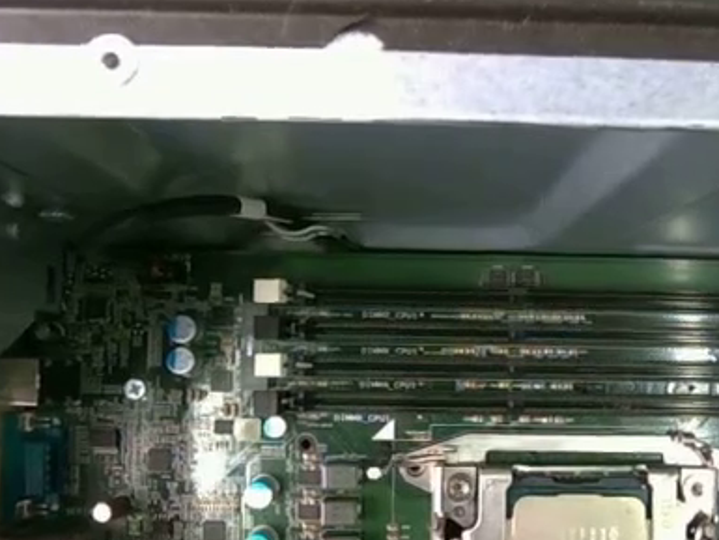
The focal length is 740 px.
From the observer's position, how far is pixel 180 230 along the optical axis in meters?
0.20

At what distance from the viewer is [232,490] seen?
215 mm

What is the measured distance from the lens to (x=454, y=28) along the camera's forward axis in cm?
7.2

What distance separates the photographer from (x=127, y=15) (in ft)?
0.24

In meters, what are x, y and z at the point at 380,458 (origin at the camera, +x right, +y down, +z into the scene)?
(0.006, 0.055, 0.213)

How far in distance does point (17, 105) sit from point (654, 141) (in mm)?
86

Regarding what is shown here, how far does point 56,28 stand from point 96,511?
164mm

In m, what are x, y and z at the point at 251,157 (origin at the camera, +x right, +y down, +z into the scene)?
(-0.020, -0.021, 0.145)

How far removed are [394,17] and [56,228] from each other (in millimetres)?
130

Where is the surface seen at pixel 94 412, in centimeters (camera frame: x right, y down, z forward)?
(-7.7, 4.2, 22.0)

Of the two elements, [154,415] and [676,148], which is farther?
[154,415]

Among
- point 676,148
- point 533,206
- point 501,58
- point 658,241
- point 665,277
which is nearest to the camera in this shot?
point 501,58

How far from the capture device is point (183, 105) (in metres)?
0.07

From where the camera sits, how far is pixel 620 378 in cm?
21.0

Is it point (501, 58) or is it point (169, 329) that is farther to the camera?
point (169, 329)

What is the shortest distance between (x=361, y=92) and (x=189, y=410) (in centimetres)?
16.5

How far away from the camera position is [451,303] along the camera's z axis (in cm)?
21.6

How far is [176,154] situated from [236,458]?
10.6 centimetres

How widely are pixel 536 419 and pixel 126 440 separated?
0.12 meters

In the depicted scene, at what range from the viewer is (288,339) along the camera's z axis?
0.20 meters

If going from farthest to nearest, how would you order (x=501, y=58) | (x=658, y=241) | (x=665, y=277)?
(x=665, y=277) > (x=658, y=241) > (x=501, y=58)

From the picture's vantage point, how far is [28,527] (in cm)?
20.6
